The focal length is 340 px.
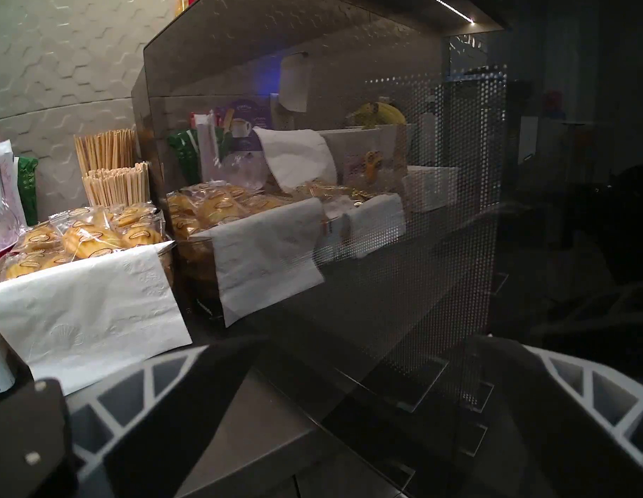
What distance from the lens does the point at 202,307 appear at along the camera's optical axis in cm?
41.0

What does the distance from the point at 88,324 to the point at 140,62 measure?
1.748 ft

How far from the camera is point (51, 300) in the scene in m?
0.297

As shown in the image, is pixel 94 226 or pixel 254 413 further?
pixel 94 226

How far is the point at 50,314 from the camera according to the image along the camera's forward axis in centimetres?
30.1

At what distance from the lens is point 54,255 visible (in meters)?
0.371

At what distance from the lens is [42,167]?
58.8cm

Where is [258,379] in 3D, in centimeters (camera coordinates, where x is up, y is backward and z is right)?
(-12.2, -32.2, -6.1)

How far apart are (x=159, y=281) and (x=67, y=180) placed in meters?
0.443

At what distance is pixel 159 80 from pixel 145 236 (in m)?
0.182

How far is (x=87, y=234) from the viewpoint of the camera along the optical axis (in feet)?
1.190

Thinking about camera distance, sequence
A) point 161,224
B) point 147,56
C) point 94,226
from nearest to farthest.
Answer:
point 147,56
point 94,226
point 161,224

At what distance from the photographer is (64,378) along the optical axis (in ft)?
1.044

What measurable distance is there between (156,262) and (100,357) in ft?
0.366

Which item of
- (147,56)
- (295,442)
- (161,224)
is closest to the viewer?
(295,442)

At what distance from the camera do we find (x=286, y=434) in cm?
26.0

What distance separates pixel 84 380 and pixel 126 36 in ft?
1.974

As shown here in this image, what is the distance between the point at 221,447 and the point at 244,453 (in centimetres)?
2.0

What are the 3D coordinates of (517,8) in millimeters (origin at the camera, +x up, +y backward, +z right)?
(66, -79, 52)

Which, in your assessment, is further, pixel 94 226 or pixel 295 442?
pixel 94 226

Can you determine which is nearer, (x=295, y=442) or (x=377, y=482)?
(x=295, y=442)

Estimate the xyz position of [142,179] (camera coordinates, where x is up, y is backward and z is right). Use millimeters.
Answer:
(105, -521, -271)

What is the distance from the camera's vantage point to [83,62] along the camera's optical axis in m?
0.572
